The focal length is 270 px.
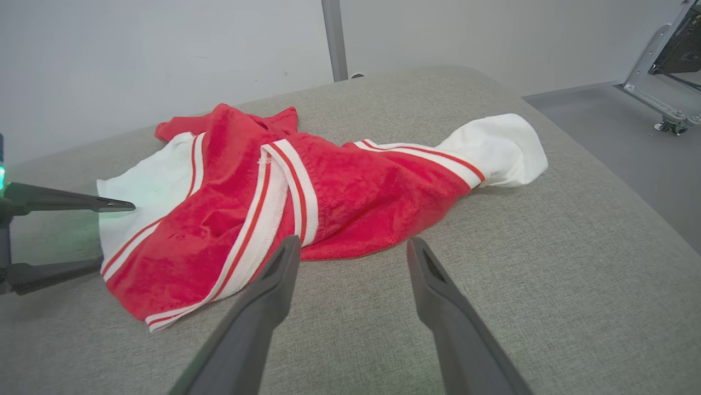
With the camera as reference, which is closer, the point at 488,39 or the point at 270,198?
the point at 270,198

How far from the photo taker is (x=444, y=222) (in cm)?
22.4

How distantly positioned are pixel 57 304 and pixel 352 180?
0.253m

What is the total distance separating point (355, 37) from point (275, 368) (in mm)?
639

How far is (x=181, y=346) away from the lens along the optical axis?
18.0 centimetres

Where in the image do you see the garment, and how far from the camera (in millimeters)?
[328,191], 184 millimeters

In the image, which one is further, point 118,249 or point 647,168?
point 647,168

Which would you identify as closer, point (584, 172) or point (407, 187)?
point (407, 187)

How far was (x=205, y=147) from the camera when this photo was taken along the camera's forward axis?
0.244 metres

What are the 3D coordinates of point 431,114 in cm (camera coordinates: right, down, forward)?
(10.0, -10.0, 32.7)

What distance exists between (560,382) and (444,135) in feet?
0.753

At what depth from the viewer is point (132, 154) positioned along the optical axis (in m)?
0.328

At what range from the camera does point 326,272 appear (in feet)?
0.666

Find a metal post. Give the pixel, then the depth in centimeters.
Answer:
[334, 38], 56.1 centimeters

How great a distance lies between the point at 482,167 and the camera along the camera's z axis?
19.6 cm

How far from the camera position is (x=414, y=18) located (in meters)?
0.598

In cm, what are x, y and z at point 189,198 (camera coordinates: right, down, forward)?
(-13.5, 0.1, 22.9)

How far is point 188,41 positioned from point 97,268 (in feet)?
1.501

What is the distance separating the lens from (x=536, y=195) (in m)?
0.240
